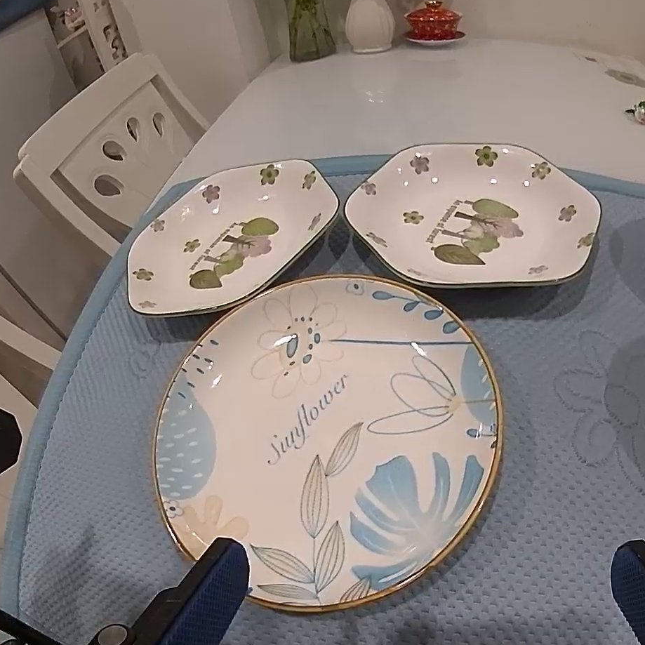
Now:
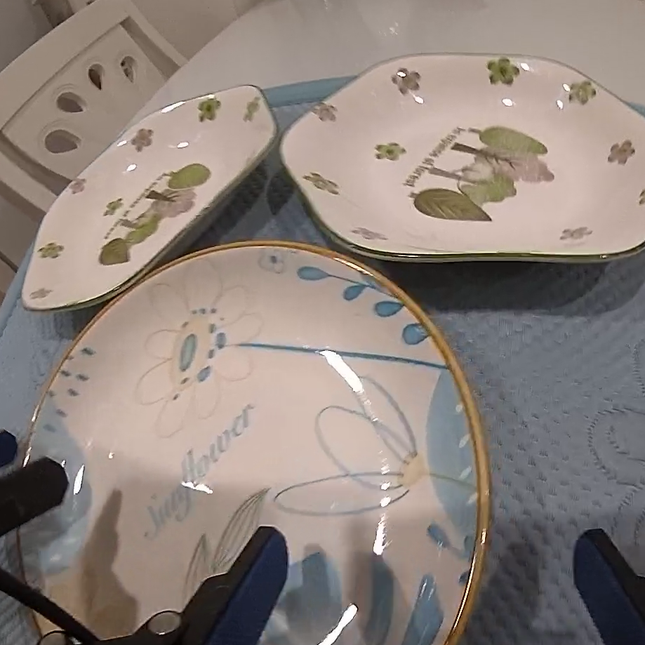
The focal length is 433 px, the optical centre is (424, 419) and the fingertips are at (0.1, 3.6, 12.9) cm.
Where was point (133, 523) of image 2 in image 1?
[257, 455]
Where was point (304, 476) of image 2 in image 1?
[386, 413]
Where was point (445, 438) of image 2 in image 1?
[473, 380]
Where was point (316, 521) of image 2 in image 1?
[396, 438]
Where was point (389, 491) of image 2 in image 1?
[441, 416]
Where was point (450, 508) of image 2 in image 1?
[479, 416]
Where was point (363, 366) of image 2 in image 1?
[418, 349]
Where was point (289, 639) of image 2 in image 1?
[383, 512]
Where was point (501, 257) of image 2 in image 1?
[493, 285]
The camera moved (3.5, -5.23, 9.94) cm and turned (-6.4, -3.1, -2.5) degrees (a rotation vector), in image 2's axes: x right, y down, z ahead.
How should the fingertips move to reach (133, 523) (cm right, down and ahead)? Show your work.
Match in image 1: (257, 455)
Lens distortion: too large to triangulate
Depth by eye ~ 14.5 cm
Right of the camera ~ -12.0 cm
Down from the camera ~ 4.3 cm
Offset = (right, down, depth) - fingertips = (-12.0, 4.3, 14.5) - (0.1, 3.6, 12.9) = (-12.1, 0.7, 1.6) cm
Between the fingers? no
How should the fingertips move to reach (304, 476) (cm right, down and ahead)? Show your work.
Match in image 1: (386, 413)
Lens distortion: small
With the camera's turn undone = (386, 413) rotated by (6.4, 3.1, 2.5) degrees = (411, 363)
Disparity in y = 363 - 476 = -113 px
Pixels from centre = 363 - 419 = -56 px
Depth = (focal length * move down - pixels from centre * move ahead) / disparity = (433 * (-5.23) - (-56) * 9.94) / (-113) = (-2264.59 - (-556.64)) / (-113) = -1707.95 / (-113) = 15.1 cm
Right of the camera = (x - centre x) * depth / focal length = (304 - 424) * 15.1 / 433 = -4.2 cm
Down from the camera = (y - centre y) * depth / focal length = (476 - 419) * 15.1 / 433 = 2.0 cm
Offset = (right, down, depth) - fingertips = (-4.2, 2.0, 15.1) - (0.1, 3.6, 12.9) = (-4.3, -1.6, 2.2) cm
Between the fingers? no
